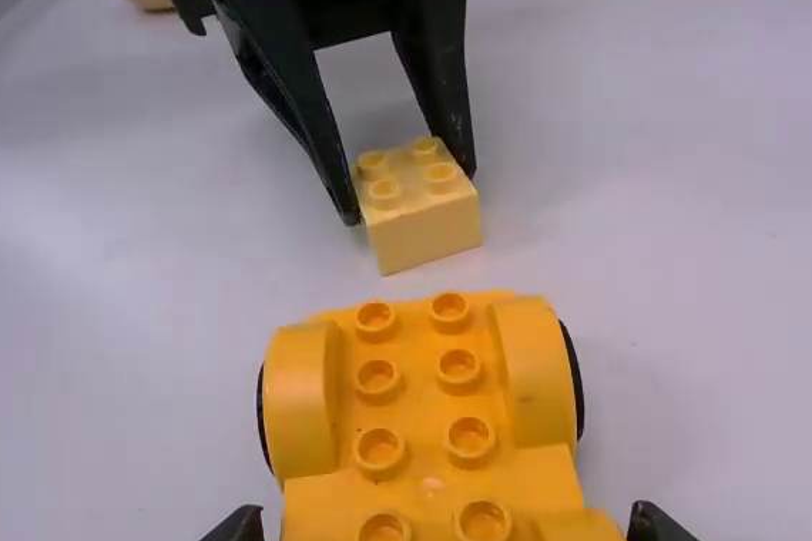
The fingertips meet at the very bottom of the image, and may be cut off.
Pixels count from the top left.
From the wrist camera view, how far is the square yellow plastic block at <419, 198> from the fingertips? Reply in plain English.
Close to 97 millimetres.
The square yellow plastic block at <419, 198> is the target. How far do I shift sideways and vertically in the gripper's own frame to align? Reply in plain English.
Go 9 millimetres left and 38 millimetres up.
